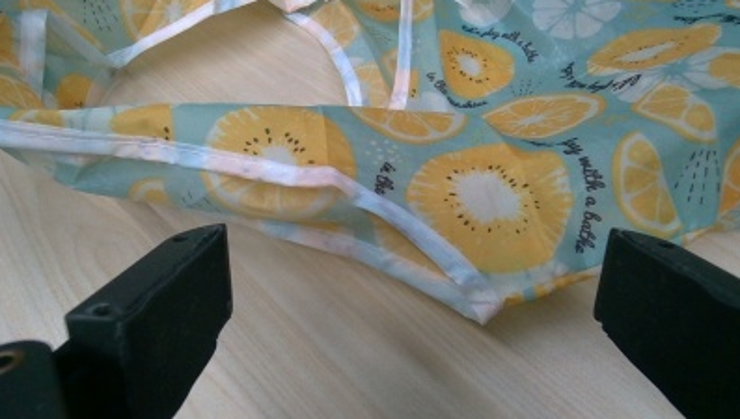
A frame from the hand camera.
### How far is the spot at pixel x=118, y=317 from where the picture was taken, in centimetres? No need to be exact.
6

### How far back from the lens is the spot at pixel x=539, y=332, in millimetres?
146

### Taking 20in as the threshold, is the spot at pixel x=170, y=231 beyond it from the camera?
No

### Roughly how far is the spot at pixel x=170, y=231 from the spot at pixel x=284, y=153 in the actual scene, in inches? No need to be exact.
3

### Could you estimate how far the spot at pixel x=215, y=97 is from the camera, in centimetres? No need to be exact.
21

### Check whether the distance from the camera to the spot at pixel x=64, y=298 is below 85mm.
No

